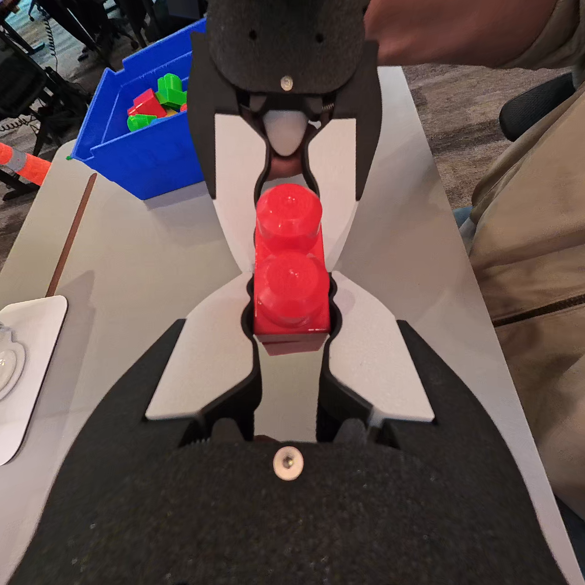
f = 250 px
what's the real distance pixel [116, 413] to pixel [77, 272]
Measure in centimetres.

46.3

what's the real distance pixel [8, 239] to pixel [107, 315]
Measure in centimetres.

265.9

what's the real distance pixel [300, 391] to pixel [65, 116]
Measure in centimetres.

338.1

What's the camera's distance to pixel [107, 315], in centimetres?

34.6

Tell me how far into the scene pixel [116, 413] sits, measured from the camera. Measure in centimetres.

6.2

